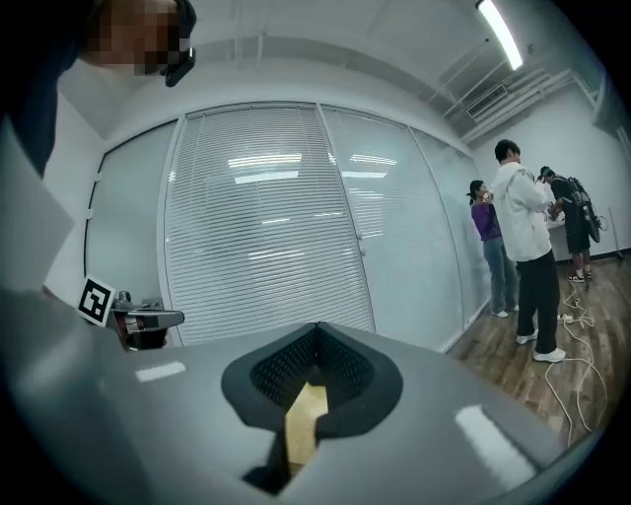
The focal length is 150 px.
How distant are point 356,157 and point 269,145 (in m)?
0.630

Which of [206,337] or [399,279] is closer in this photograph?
[206,337]

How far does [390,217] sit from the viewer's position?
0.984 m

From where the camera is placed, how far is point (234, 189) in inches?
30.76

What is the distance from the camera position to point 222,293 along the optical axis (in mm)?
688

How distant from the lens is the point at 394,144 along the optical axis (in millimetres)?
1135

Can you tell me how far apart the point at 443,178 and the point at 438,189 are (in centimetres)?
28.5

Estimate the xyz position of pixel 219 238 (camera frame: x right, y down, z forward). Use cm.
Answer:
(-52.6, -6.7, 72.6)

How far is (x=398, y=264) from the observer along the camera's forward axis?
94.6 centimetres

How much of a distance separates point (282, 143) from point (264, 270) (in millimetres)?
858

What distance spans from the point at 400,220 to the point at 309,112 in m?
1.152

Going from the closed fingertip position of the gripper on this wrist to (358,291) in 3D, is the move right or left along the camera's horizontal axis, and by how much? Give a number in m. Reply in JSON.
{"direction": "right", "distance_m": 0.258}

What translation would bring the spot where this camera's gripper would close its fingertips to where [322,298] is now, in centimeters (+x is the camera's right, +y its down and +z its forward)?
(4.4, 21.3, 69.7)

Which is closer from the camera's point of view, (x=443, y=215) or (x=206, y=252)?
(x=206, y=252)

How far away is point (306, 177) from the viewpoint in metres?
0.887

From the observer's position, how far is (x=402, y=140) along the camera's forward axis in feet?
3.878

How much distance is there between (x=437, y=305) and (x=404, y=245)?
0.620 m

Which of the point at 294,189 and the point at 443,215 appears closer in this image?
the point at 294,189

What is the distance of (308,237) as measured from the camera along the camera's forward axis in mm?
837

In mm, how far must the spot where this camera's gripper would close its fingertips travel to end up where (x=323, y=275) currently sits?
724

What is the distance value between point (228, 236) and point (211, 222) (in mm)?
134

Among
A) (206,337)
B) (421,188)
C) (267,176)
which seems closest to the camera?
(206,337)

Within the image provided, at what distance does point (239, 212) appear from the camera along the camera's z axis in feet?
2.530

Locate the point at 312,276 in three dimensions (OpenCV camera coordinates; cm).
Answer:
(-2.3, 14.4, 80.9)

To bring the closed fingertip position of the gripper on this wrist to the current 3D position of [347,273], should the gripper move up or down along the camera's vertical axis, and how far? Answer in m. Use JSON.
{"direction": "down", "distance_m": 0.083}

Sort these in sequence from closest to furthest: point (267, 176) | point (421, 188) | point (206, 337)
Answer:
point (206, 337) < point (267, 176) < point (421, 188)

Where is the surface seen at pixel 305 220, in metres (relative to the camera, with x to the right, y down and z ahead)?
(-0.064, -0.173, 0.846)
